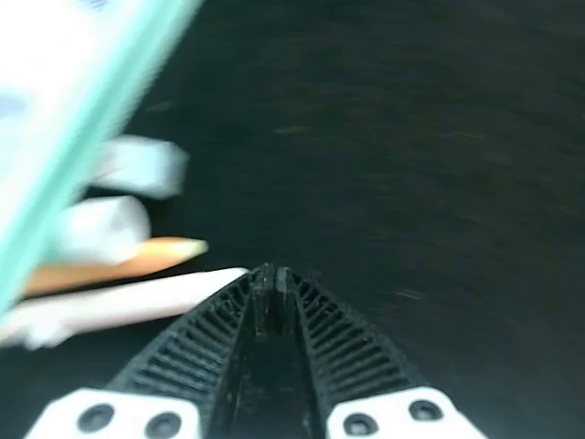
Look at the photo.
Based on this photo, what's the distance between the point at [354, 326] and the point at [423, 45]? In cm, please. ~13 cm
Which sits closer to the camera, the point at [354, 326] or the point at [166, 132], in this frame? The point at [354, 326] is closer to the camera.
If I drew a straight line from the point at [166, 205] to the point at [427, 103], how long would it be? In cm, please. Estimated: 12 cm.
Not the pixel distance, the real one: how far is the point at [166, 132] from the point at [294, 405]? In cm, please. I get 13 cm.
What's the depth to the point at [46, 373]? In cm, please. It's roughly 17 cm from the lens.
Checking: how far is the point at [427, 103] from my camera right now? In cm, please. Roughly 17 cm.
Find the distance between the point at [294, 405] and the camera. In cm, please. Maybe 16 cm.
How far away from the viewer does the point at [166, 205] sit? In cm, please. The depth is 18 cm.
